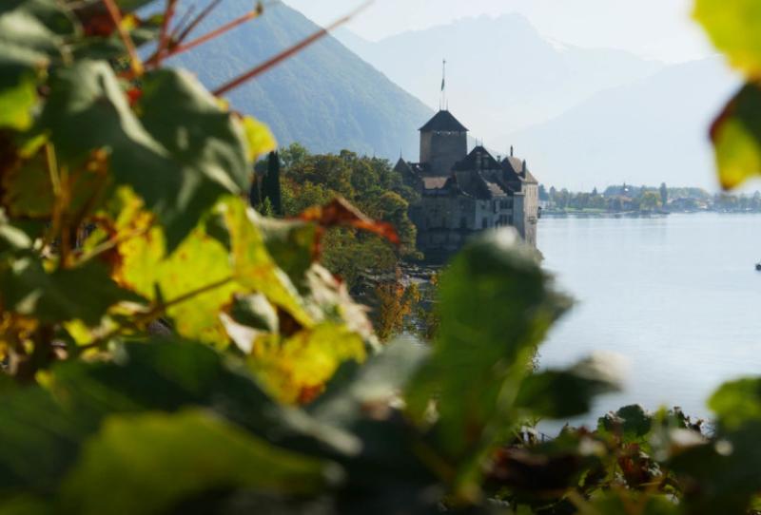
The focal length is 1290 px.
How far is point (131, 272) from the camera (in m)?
0.58
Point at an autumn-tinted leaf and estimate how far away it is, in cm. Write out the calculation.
Location: (150, 142)
Opposite edges: (51, 85), (238, 189)
Size in the image = √((238 - 51)² + (189 - 85)²) = 214 px
Real size ≈ 9.4 cm
Depth = focal length · real size / size in the image = 1290 · 9.4 / 214 = 56.7 cm
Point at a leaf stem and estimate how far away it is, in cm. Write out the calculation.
Location: (154, 314)
Opposite edges: (80, 350), (234, 277)
Size in the image = √((234 - 80)² + (350 - 277)²) = 170 px
Real size ≈ 7.6 cm
Depth = focal length · real size / size in the image = 1290 · 7.6 / 170 = 57.7 cm
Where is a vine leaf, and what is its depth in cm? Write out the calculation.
Location: (483, 348)
Opposite edges: (457, 490), (514, 232)
Size in the image = √((514 - 457)² + (490 - 232)²) = 264 px
Real size ≈ 11.5 cm
Depth = focal length · real size / size in the image = 1290 · 11.5 / 264 = 56.2 cm
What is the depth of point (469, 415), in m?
0.56
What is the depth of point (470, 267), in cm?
56.5
